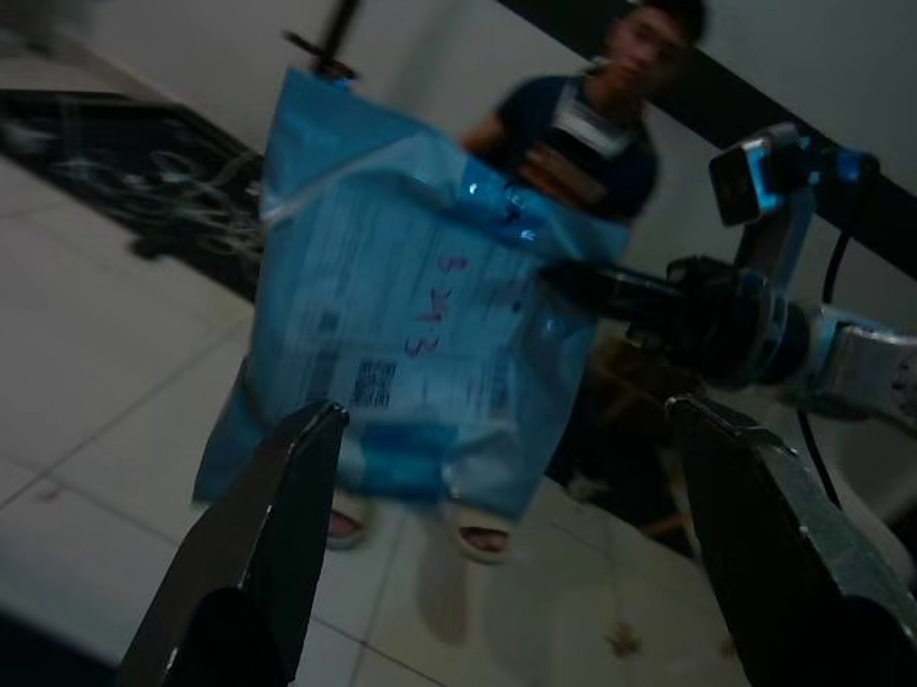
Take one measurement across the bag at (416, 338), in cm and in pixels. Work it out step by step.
Physical size ≈ 15.6 cm
Opposite edges: (383, 494), (458, 147)
Size in the image = √((458 - 383)² + (494 - 147)²) = 355 px
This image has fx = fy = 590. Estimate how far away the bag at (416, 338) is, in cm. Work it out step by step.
Distance = focal length · physical size / size in the image = 590 · 15.6 / 355 = 25.9 cm
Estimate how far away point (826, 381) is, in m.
0.292
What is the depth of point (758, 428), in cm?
8.5
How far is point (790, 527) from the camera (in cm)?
7.2
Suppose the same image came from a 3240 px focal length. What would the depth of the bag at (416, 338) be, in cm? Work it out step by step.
Distance = focal length · physical size / size in the image = 3240 · 15.6 / 355 = 142.4 cm
